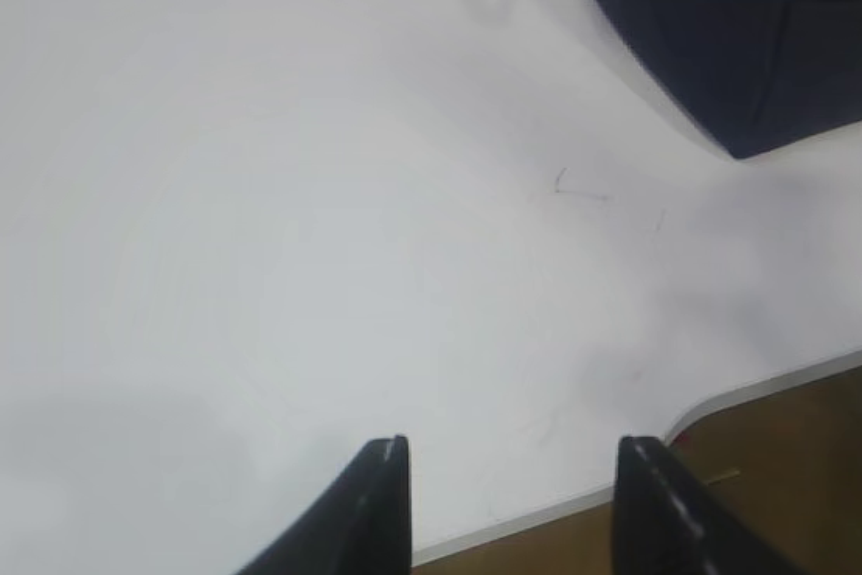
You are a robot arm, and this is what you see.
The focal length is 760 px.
**Question:** In this wrist-cam shot, is the bag at [782, 44] on the left or the right side of the fingers? Reply in plain English.
**Answer:** My answer: right.

**Question:** How far ahead, along the approach direction, is the bag at [782, 44] from the gripper fingers (millimeters)? Reply in plain English.
**Answer:** The bag at [782, 44]: 302 mm.

**Question:** in gripper-cam coordinates, is the bag at [782, 44] an up move or a down move? Reply in plain English.
**Answer:** Up in the wrist-cam view.

